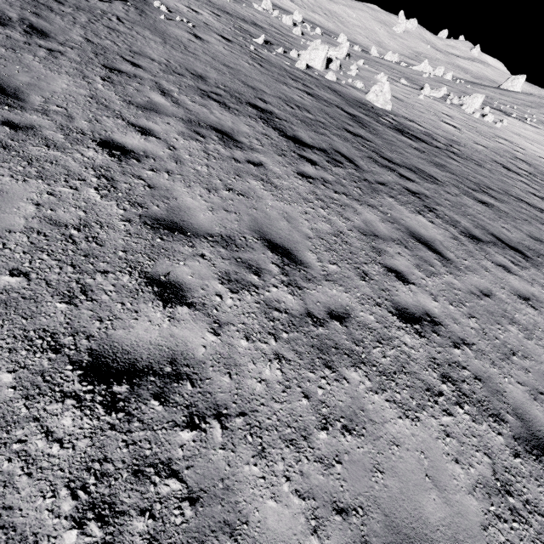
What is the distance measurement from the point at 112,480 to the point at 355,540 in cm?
200

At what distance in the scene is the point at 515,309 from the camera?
5.80m

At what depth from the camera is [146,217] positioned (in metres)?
3.93

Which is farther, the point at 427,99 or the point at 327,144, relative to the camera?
the point at 427,99

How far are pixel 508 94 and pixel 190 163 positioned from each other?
53.3 m

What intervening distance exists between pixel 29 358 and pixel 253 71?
45.9 feet

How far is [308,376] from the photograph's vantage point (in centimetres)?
311

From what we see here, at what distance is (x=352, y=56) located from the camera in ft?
99.7

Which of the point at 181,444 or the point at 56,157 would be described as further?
the point at 56,157

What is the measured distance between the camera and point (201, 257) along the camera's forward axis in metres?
3.76

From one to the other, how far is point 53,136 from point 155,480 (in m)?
5.23

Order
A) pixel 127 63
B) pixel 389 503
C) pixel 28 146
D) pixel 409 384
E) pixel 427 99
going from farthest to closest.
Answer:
pixel 427 99
pixel 127 63
pixel 28 146
pixel 409 384
pixel 389 503

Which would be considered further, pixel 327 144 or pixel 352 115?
pixel 352 115

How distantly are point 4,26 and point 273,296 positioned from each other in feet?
31.4

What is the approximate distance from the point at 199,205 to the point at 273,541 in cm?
417

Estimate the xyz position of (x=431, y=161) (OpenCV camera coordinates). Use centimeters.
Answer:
(711, -491, 1213)

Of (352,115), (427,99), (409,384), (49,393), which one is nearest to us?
(49,393)

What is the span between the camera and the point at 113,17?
10.4 m

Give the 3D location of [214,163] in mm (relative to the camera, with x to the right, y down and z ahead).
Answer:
(-1183, -2235, 5609)

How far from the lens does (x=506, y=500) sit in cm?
291

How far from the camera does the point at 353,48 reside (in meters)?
37.3

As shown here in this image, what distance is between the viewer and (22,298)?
263 cm

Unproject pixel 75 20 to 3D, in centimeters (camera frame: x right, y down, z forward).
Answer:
(-629, -803, 870)
